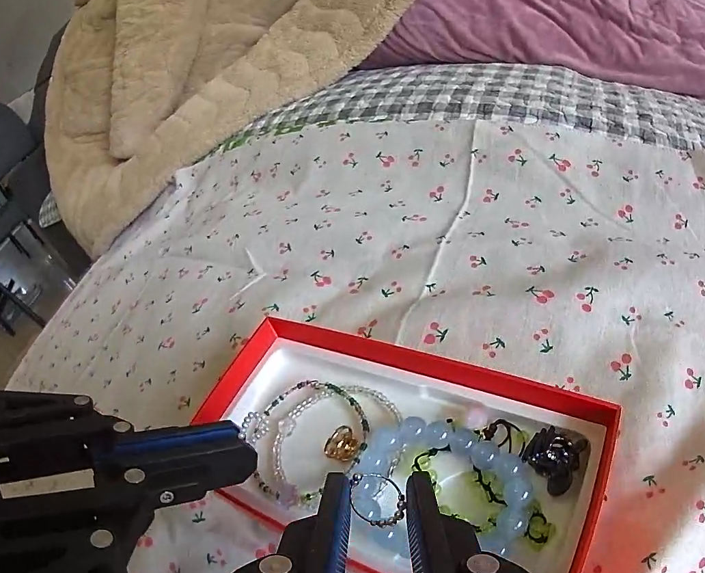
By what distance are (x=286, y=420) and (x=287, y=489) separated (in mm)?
36

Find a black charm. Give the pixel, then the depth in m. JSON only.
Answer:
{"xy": [555, 452], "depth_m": 0.132}

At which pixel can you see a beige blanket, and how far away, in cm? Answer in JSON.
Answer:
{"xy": [214, 34], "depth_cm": 68.0}

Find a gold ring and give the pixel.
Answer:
(342, 444)

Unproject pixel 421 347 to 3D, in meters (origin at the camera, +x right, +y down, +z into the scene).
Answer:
(0.041, 0.035, 0.245)

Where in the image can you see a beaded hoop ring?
(376, 499)

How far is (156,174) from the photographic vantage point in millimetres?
564

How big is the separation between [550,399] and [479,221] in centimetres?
18.9

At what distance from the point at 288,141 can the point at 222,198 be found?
4.02 inches

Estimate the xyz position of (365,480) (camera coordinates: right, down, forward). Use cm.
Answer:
(0.5, 7.7, 15.5)

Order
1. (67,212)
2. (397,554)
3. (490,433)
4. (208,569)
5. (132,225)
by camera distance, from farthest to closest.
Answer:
(67,212) > (132,225) > (208,569) > (490,433) > (397,554)

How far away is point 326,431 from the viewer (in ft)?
0.61

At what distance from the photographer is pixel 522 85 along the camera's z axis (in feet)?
1.30

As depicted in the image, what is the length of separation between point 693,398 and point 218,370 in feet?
0.96

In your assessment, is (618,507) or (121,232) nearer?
(618,507)

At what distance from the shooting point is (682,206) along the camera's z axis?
255 millimetres

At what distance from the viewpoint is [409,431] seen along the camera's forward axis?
166 millimetres

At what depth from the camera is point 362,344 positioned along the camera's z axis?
19.6 cm

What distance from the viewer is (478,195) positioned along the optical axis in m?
0.34

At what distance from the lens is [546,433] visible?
13.9cm

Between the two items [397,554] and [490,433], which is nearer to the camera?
[397,554]
